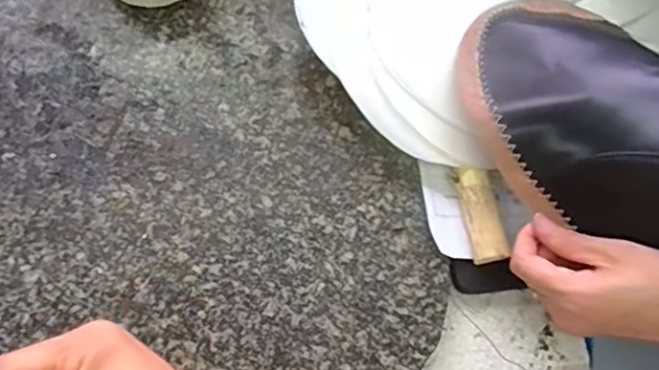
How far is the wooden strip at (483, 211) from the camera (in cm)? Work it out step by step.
Edges: (470, 168), (493, 263)
True size ≈ 6.9 cm
Size in pixels = √((493 − 470)² + (263 − 168)²) = 98 px
Focal length ≈ 550 px
Distance from the camera = focal length × true size ÷ size in pixels = 550 × 6.9 ÷ 98 = 38.7 cm
